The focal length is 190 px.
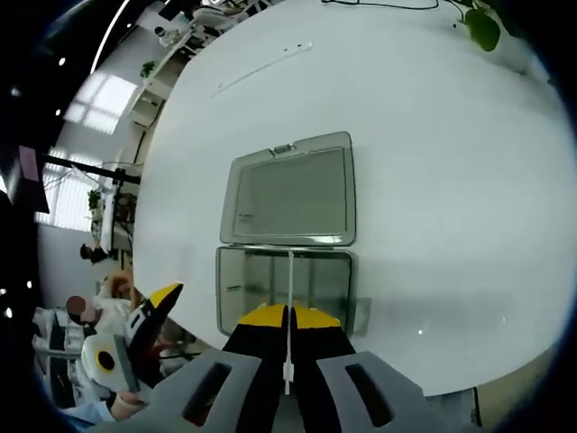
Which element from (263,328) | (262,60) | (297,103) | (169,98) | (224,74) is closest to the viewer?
(263,328)

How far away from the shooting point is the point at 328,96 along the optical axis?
0.223 metres

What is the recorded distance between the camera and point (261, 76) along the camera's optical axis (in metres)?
0.305

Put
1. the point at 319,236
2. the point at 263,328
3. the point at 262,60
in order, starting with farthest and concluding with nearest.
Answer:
the point at 262,60, the point at 319,236, the point at 263,328

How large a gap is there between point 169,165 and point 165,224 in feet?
0.559

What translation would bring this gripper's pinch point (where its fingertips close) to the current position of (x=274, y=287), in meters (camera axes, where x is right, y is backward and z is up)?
(-0.022, -0.099, -0.020)

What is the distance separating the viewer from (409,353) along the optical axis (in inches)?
5.31

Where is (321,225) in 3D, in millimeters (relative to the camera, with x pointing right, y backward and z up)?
(30, -178, -4)

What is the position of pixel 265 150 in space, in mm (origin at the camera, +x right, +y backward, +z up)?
(-29, -222, 86)

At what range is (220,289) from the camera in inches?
8.44

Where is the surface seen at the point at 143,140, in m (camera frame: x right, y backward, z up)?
(-3.403, -3.205, 1.882)

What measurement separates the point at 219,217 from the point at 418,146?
29.4 cm

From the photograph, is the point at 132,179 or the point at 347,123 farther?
the point at 132,179

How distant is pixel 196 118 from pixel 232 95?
5.16 inches

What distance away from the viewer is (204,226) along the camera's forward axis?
31.1cm

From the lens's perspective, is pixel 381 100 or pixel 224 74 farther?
pixel 224 74

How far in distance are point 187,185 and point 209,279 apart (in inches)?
8.15

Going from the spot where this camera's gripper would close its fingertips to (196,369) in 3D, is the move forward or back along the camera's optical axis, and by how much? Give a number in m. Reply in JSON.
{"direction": "back", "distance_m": 0.080}

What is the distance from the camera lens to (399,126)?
0.173 meters

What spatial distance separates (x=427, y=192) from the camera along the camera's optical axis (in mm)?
153

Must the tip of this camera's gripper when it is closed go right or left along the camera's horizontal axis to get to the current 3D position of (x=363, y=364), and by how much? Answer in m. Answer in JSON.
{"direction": "right", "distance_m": 0.025}

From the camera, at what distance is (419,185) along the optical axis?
15.8 centimetres

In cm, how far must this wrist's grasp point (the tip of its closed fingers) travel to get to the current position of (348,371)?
7.4

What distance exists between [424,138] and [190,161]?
1.410 feet

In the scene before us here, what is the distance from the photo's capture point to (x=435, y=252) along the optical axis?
14.3cm

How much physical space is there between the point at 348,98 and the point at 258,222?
0.657 ft
